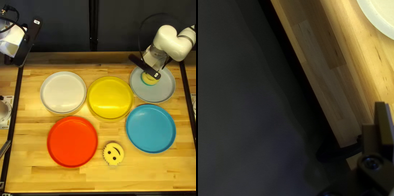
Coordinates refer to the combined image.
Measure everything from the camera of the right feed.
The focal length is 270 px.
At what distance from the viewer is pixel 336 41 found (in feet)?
1.568

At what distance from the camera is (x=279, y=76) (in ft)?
1.972

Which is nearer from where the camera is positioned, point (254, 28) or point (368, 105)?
point (368, 105)

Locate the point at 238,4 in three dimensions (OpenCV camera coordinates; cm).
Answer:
(-11.3, -19.1, 60.7)

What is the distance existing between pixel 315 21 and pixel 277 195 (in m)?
0.306

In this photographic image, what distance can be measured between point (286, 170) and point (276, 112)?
0.388ft

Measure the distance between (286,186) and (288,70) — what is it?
240 mm

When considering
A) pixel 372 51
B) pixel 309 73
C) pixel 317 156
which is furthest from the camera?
pixel 317 156

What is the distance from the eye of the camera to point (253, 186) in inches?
17.38

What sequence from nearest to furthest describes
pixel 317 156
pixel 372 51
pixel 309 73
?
pixel 372 51, pixel 309 73, pixel 317 156

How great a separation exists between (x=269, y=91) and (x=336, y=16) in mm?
205

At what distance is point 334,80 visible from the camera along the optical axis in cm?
50.6

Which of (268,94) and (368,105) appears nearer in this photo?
(368,105)

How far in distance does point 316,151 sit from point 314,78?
7.01 inches

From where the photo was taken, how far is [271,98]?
567mm

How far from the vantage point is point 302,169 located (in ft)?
1.802

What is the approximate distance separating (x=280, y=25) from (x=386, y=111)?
424 millimetres

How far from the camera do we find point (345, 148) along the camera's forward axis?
0.543 meters

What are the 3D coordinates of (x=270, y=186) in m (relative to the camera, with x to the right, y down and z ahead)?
(-0.042, 0.150, 0.466)

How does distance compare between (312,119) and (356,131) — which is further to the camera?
(312,119)

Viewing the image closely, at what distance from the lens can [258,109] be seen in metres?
0.524

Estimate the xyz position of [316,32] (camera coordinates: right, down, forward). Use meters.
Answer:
(0.038, -0.115, 0.487)

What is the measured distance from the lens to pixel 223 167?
1.364 feet
